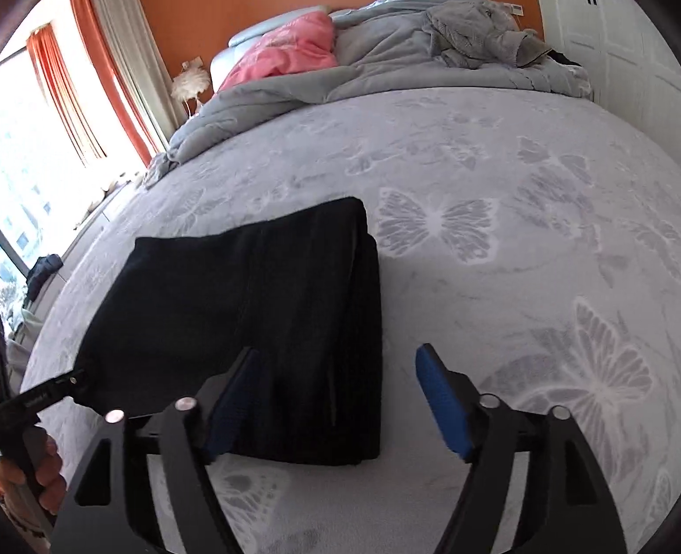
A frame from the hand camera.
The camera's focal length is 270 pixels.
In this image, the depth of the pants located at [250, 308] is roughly 160 mm.
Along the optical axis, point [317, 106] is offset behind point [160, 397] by 557 mm.
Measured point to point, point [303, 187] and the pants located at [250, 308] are 230 mm apart.
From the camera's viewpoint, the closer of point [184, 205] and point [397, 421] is point [397, 421].
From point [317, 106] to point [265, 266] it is 717 mm.
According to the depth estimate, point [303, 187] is 344 mm from the camera.
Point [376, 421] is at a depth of 135 mm.
